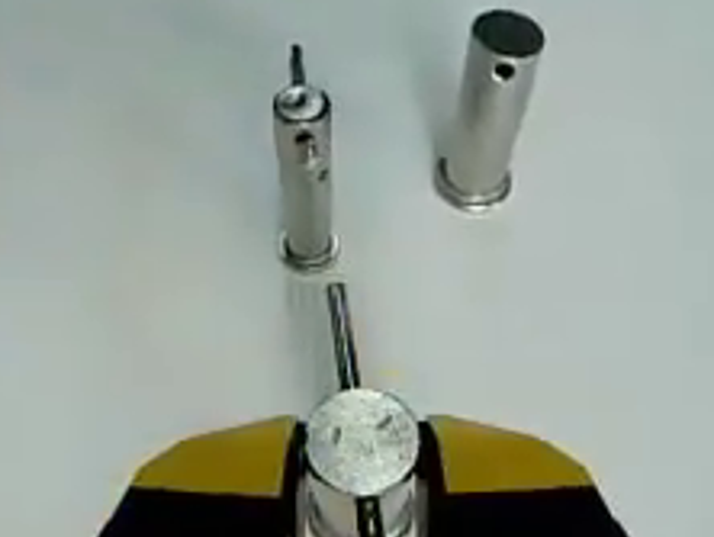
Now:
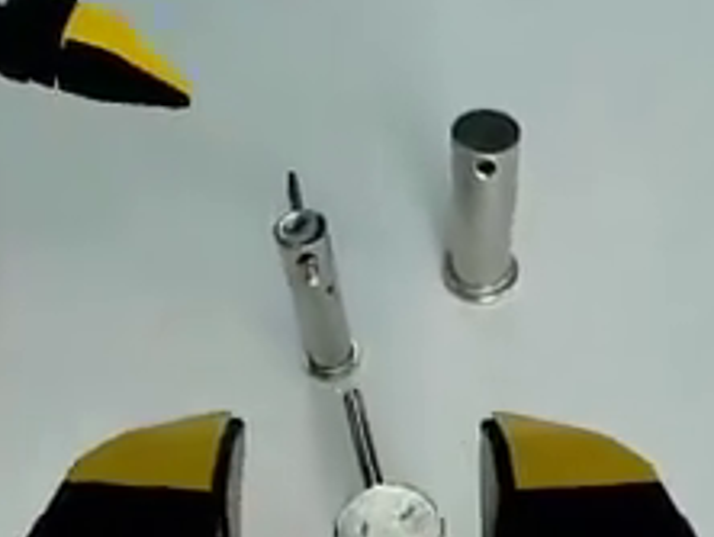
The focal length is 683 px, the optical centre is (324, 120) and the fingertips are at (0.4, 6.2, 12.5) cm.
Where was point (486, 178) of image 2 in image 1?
[501, 82]
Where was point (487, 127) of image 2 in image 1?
[509, 29]
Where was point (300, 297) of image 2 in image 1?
[288, 179]
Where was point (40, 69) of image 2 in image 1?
out of view
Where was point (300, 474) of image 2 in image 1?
[272, 366]
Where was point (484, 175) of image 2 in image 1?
[500, 78]
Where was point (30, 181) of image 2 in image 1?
[19, 27]
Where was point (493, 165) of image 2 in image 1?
[512, 70]
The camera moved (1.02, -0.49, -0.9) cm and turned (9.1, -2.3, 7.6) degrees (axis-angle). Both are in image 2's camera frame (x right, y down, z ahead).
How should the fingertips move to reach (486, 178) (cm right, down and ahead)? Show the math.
Same point in image 1: (501, 82)
Lens distortion: small
With the camera's turn undone = (501, 82) rotated by (-9.1, 2.3, -7.6) degrees = (531, 165)
Disparity in x = 531 - 486 = 45 px
Pixels from centre = 531 - 324 = 207 px
Depth = (focal length · move right - pixels from centre · move ahead) / disparity = (683 · 1.02 - 207 · (-0.9)) / 45 = (696.66 - (-186.3)) / 45 = 882.96 / 45 = 19.6 cm
Right of the camera = (x - centre x) · depth / focal length = (486 - 324) · 19.6 / 683 = 4.6 cm
Down from the camera = (y - centre y) · depth / focal length = (178 - 120) · 19.6 / 683 = 1.7 cm
From the fingertips = (right, down, depth) - fingertips = (4.6, 1.7, 19.6) - (0.4, 6.2, 12.5) = (4.2, -4.5, 7.1) cm
Between the fingers? no
